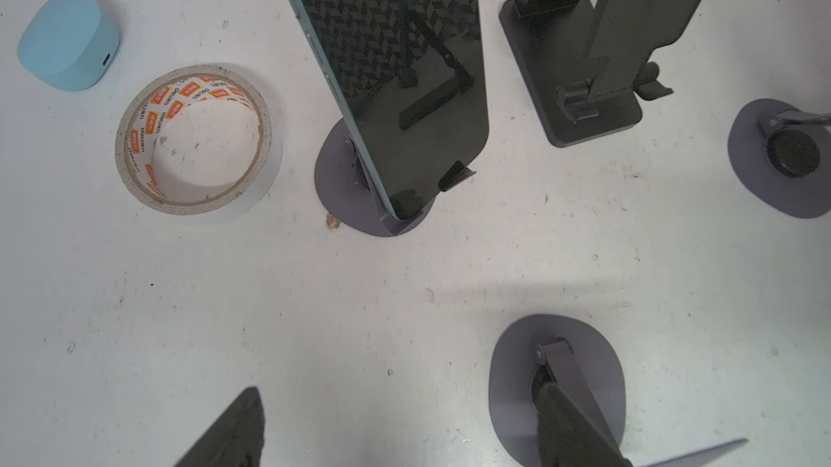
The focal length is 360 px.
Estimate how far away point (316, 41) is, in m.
0.11
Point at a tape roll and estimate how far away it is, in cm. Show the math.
Pixel: (168, 102)
Endpoints: (179, 216), (221, 67)
Apparent span = √((221 - 179)² + (216 - 67)²) = 155 px
True span ≈ 9.4 cm
Distance = focal length · true span / apparent span = 360 · 9.4 / 155 = 21.8 cm
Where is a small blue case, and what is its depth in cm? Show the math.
Pixel: (71, 35)
Endpoints: (43, 80), (98, 4)
Apparent span = √((98 - 43)² + (80 - 4)²) = 94 px
True span ≈ 5.9 cm
Distance = focal length · true span / apparent span = 360 · 5.9 / 94 = 22.6 cm
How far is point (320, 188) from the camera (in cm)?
24.1
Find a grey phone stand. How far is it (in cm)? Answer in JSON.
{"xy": [551, 349], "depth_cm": 21.1}
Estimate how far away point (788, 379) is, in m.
0.23
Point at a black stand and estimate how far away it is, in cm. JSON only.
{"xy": [347, 192], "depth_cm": 24.1}
